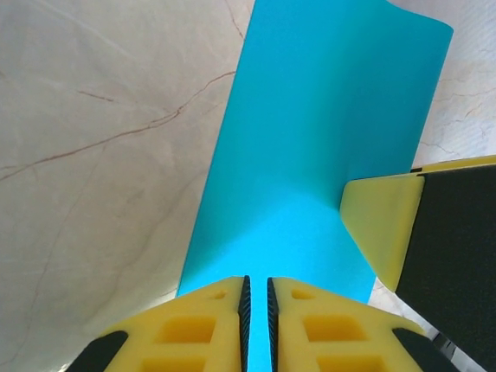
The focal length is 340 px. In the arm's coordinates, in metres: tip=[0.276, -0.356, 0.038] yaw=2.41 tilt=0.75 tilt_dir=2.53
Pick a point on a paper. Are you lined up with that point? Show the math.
Paper: at (321, 130)
Where the gripper would land if lowered straight down: (218, 263)
Offset right in the picture ≈ 0.045 m
Offset up in the picture ≈ 0.035 m
Picture right, in the arm's axes = (cos(yaw), sin(yaw)) = (cos(2.41), sin(2.41)) = (-0.744, 0.668)
Picture up, in the arm's axes = (-sin(yaw), cos(yaw)) = (-0.668, -0.744)
Move = offset right × picture right + offset up × picture up = 0.045 × (-0.744, 0.668) + 0.035 × (-0.668, -0.744) = (-0.057, 0.004) m
Goal = tip + move = (0.276, -0.356) + (-0.057, 0.004) = (0.219, -0.352) m
Distance to move = √((-0.057)² + 0.004²) = 0.057 m
Lined up (within 0.02 m)? 0.057 ≥ 0.02, so no
